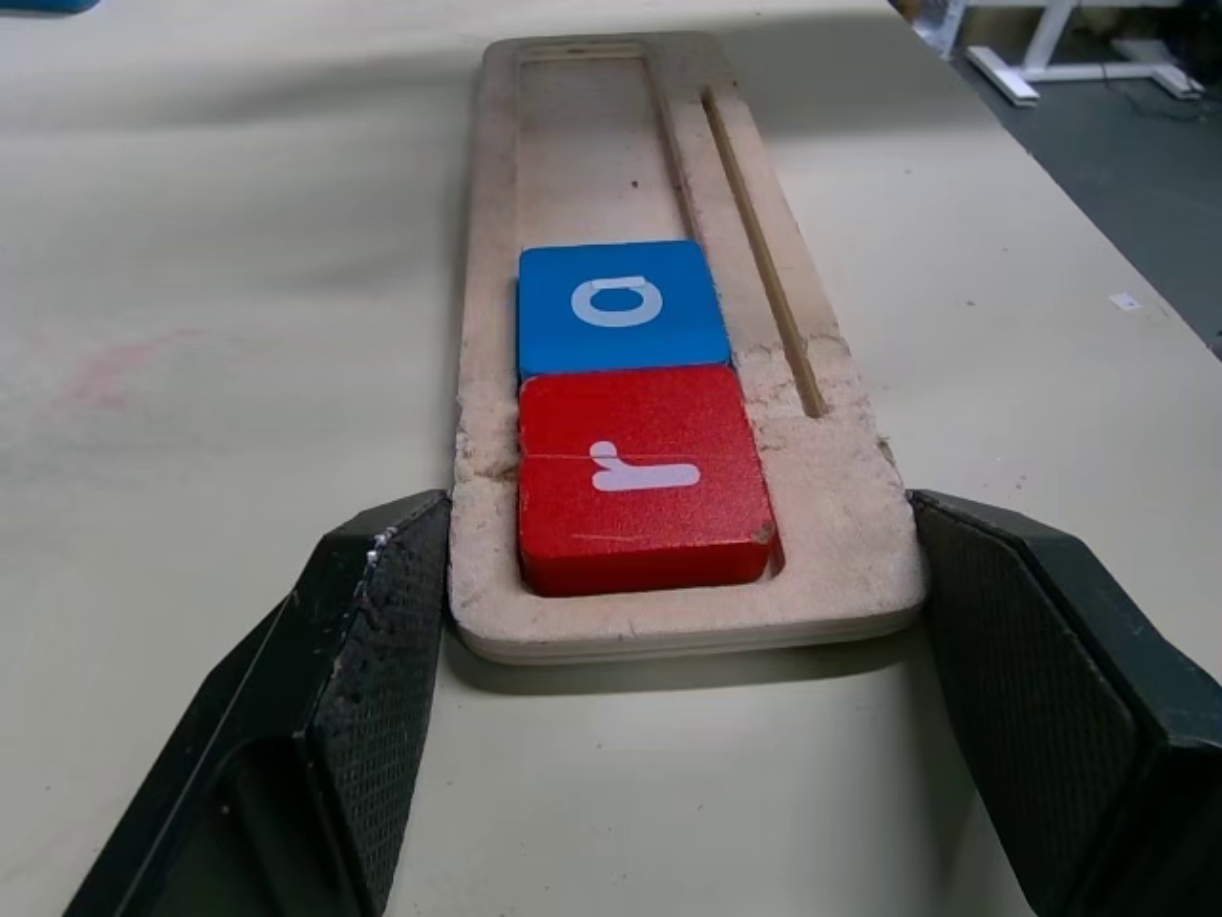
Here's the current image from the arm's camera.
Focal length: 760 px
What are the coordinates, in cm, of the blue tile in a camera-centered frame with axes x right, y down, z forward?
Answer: (0.4, -2.4, 11.8)
